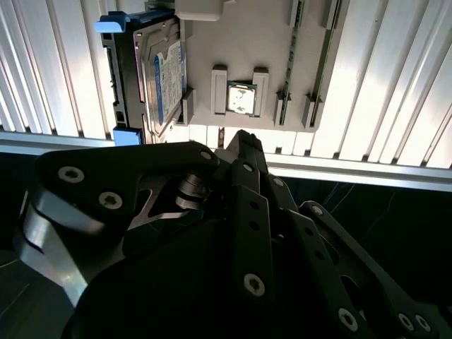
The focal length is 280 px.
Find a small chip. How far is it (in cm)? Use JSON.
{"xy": [240, 97], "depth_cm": 33.3}
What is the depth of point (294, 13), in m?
0.276
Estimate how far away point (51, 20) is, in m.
0.315
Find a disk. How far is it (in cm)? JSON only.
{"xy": [152, 67], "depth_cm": 20.8}
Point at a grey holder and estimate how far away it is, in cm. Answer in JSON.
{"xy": [233, 42], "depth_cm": 30.8}
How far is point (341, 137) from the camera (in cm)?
36.8
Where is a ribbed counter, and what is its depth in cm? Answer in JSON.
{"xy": [395, 85], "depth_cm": 32.5}
